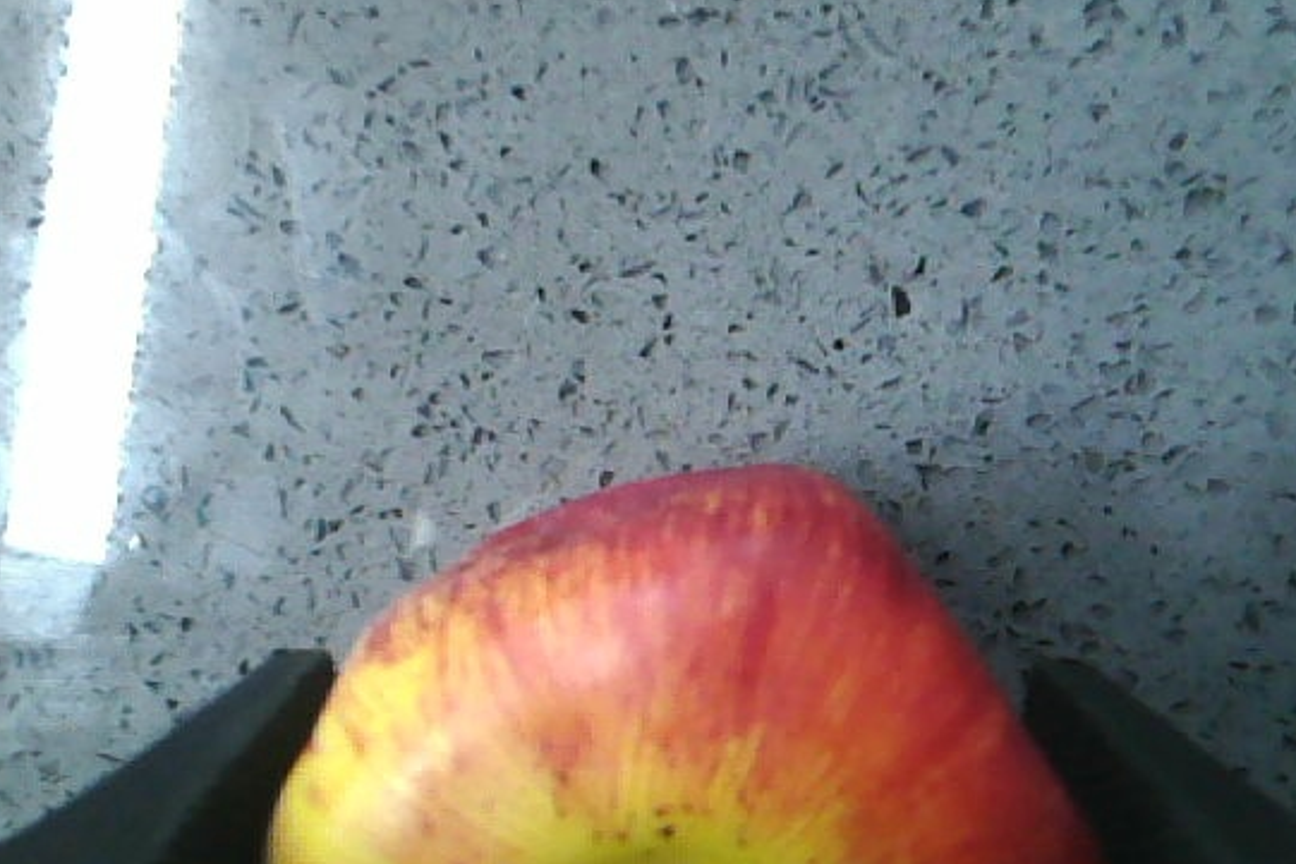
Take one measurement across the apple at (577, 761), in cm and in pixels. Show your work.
Actual size ≈ 5.5 cm
Endpoints: (300, 761), (1045, 761)
Size in pixels = 1045 − 300 = 745 px
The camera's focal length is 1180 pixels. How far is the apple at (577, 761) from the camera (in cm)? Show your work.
Distance from the camera = focal length × actual size ÷ size in pixels = 1180 × 5.5 ÷ 745 = 8.7 cm
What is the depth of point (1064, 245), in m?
0.154
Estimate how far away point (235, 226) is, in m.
0.158
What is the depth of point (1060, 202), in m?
0.154
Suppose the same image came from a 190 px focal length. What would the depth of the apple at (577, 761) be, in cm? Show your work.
Distance from the camera = focal length × actual size ÷ size in pixels = 190 × 5.5 ÷ 745 = 1.4 cm
